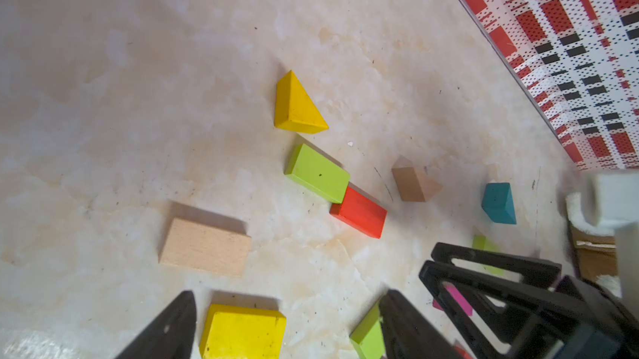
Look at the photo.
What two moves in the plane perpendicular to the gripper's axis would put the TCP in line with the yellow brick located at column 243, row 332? It's 0.033 meters to the left and 0.102 meters down.
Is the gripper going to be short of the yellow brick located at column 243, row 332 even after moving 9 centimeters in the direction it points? no
